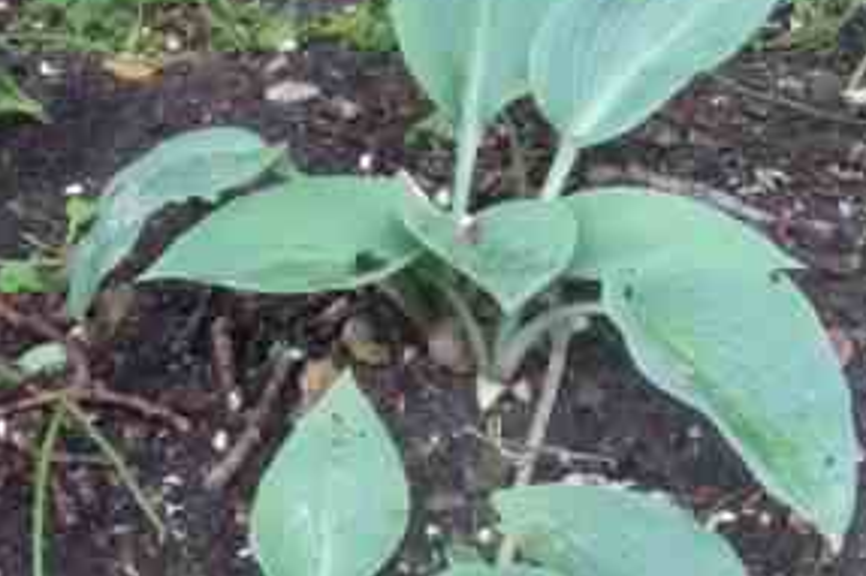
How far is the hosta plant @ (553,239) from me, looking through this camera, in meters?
About 1.192 meters from the camera.
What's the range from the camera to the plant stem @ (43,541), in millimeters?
I'd estimate 1236 millimeters.
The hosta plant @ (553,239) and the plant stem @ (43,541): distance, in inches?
I'd say 10.7 inches.
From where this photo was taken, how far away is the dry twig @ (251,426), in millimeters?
It's roughly 1260 millimeters from the lens.
